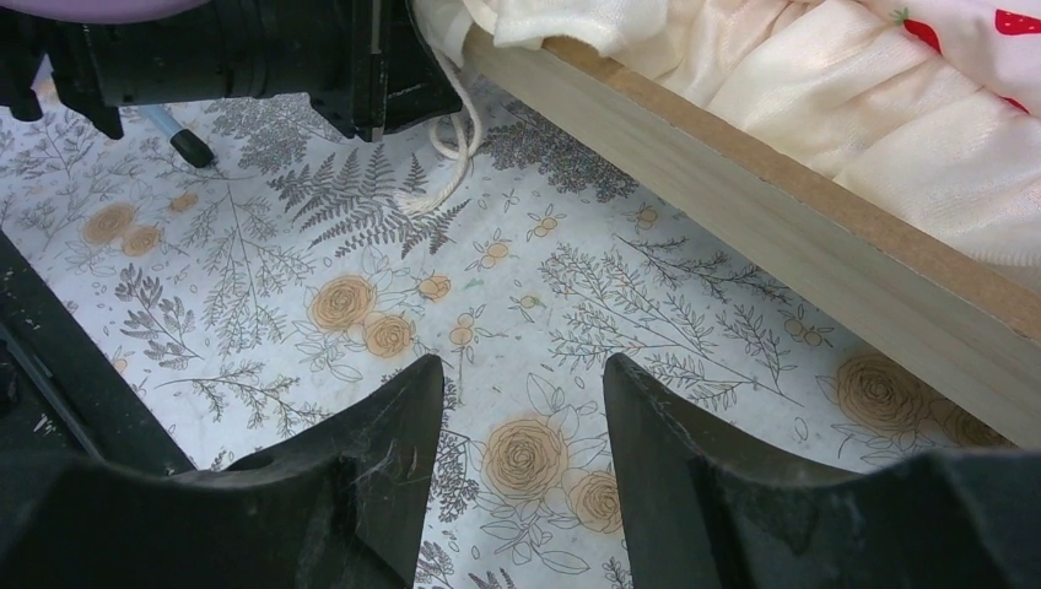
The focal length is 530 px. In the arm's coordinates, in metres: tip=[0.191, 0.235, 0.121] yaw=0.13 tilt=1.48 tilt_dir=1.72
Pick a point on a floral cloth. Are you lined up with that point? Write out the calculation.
Floral cloth: at (258, 288)
Where the gripper would land if lowered vertically: (561, 481)
Offset right in the picture ~ -0.187 m
Offset up in the picture ~ 0.124 m
Picture right, in the arm's axes = (cos(yaw), sin(yaw)) = (cos(0.13), sin(0.13)) = (0.992, 0.130)
Picture up, in the arm's axes = (-sin(yaw), cos(yaw)) = (-0.130, 0.992)
Move = offset right * picture right + offset up * picture up = -0.187 * (0.992, 0.130) + 0.124 * (-0.130, 0.992) = (-0.202, 0.099) m
Goal = tip + move = (0.191, 0.235) + (-0.202, 0.099) = (-0.011, 0.334) m
Length of the move = sqrt((-0.202)**2 + 0.099**2) = 0.225 m
Lined up (within 0.02 m)? 0.225 >= 0.02, so no
